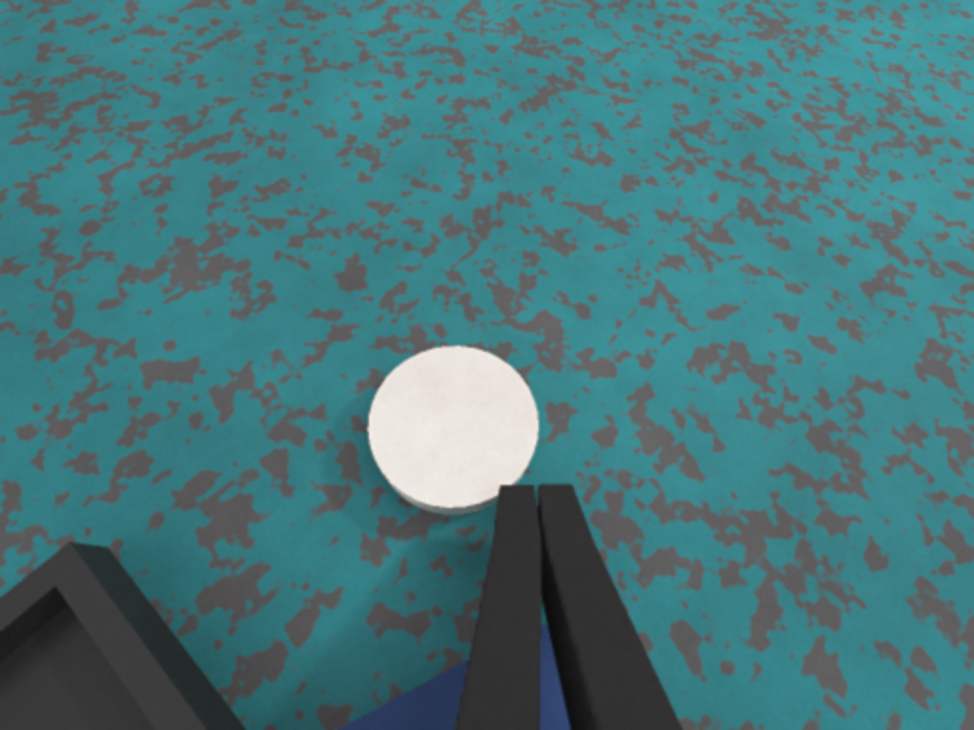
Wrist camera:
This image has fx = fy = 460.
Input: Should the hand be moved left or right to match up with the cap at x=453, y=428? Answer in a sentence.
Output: Relative to the gripper, the cap at x=453, y=428 is on the left.
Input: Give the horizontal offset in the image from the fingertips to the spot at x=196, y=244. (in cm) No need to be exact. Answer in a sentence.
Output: Centering the tool tip on the spot at x=196, y=244 calls for a sideways translation of 13 centimetres left.
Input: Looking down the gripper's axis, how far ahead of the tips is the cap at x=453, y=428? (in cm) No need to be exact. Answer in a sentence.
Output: Counting only the direction the gripper points, the cap at x=453, y=428 is ahead of the jaw tips by 2 centimetres.
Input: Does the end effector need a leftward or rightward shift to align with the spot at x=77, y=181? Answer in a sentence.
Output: With the gripper as reference, the spot at x=77, y=181 sits to the left.
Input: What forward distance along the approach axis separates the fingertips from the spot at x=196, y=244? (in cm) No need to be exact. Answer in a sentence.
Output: The along-axis distance from the fingertips to the spot at x=196, y=244 works out to 9 centimetres.
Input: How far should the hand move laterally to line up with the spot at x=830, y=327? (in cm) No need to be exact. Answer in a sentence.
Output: The lateral move that lines the hand up with the spot at x=830, y=327 is 12 centimetres right.
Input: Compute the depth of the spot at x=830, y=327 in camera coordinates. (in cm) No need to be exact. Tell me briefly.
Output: The spot at x=830, y=327 sits 19 centimetres from the camera.
